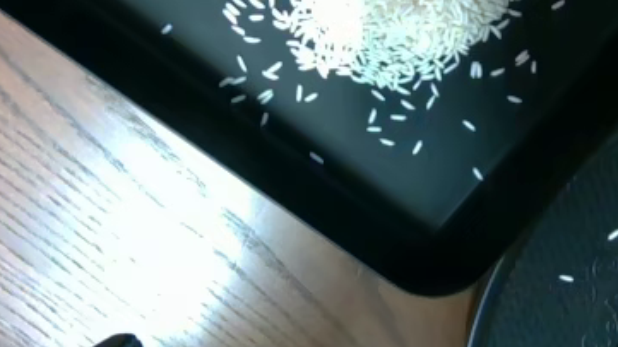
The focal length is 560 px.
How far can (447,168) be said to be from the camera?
0.240 metres

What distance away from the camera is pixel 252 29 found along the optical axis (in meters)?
0.226

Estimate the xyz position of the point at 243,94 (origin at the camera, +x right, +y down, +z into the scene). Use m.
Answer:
(-0.026, -0.032, 0.234)

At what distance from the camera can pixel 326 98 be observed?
233 millimetres

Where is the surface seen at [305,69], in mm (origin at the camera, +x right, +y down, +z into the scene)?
(-1, -43, 230)

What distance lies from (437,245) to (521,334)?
67 millimetres

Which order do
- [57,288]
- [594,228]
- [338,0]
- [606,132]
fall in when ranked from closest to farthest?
[606,132] < [338,0] < [594,228] < [57,288]

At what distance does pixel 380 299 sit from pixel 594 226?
0.105 meters

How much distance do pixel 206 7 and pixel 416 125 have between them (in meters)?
0.098

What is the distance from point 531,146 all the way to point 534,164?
0.010 meters

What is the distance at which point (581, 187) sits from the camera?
0.774ft

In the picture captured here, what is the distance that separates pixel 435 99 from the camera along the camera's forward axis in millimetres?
231

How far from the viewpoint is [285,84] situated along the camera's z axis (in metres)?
0.232

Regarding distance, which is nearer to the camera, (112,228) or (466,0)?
(466,0)

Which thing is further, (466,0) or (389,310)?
(389,310)

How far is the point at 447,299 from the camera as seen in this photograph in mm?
261

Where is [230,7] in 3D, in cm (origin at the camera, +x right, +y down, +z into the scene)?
(-3.0, -6.6, 22.5)

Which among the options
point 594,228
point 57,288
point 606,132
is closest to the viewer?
point 606,132

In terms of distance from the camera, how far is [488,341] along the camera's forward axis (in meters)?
0.259

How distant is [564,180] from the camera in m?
0.202

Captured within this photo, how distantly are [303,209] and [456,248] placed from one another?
6.8 centimetres

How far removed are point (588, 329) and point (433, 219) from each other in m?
0.099
